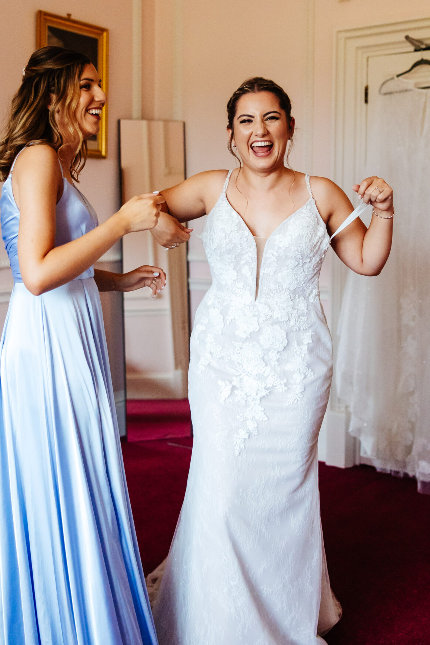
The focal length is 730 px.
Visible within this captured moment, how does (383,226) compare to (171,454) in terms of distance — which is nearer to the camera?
(383,226)

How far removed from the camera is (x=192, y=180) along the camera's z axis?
2.50 metres

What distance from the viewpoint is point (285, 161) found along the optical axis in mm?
3440

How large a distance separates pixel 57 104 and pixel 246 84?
66 centimetres

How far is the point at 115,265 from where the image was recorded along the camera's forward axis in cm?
480

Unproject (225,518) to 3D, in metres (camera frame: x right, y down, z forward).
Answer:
(0.03, 0.58, 2.22)

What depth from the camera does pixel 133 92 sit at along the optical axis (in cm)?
484

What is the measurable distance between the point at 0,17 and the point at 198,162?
5.17 ft

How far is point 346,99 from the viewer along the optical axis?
13.7 feet

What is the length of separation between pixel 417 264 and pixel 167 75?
7.39ft

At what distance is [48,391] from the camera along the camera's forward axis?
1899 millimetres

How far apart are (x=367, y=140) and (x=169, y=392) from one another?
6.75 ft

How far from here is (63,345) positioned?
194 cm

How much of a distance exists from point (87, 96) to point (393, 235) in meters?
2.18

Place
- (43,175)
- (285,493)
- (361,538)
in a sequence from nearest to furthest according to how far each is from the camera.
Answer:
(43,175), (285,493), (361,538)

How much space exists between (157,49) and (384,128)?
1.89 metres

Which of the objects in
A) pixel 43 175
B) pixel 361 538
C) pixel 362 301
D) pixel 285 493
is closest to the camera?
pixel 43 175

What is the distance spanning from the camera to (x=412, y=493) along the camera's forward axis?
3.96 meters

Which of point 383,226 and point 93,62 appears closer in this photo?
point 383,226

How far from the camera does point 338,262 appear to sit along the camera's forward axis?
13.9 ft

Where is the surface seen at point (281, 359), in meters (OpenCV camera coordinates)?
(0.21, 0.11, 2.28)

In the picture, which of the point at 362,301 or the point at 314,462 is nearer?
the point at 314,462

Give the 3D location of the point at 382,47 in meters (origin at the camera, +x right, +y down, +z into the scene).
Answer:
(0.94, -1.54, 4.05)
